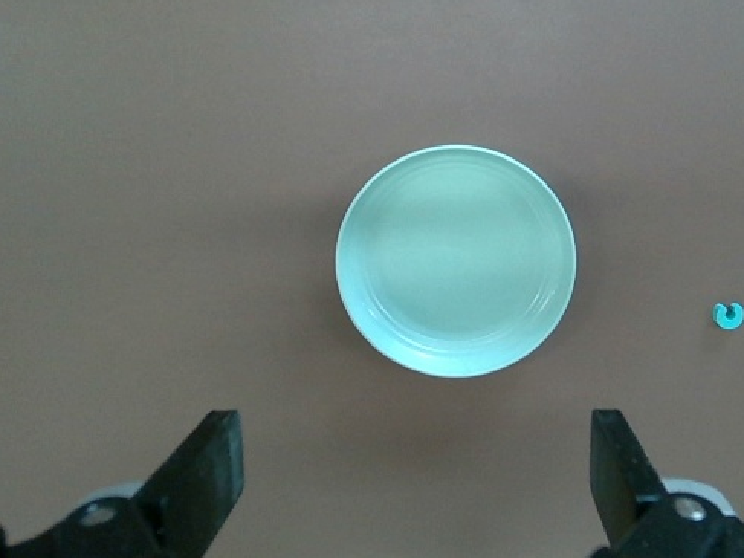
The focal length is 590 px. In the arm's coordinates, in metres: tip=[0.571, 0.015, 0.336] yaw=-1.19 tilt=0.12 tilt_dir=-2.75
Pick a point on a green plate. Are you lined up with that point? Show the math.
Green plate: at (456, 249)
Where the gripper would land: (442, 189)
Offset right in the picture ≈ 0.010 m
Offset up in the picture ≈ -0.053 m
Picture right, in the arm's axes = (cos(yaw), sin(yaw)) = (cos(-1.19), sin(-1.19)) = (0.372, -0.928)
Picture up, in the arm's axes = (-sin(yaw), cos(yaw)) = (0.928, 0.372)
Move = offset right × picture right + offset up × picture up = 0.010 × (0.372, -0.928) + (-0.053) × (0.928, 0.372) = (-0.045, -0.029) m
Target = tip + move = (0.571, 0.015) + (-0.045, -0.029) = (0.526, -0.014) m
Length of the move = √((-0.045)² + (-0.029)²) = 0.054 m
Lined up (within 0.02 m)? 0.054 ≥ 0.02, so no
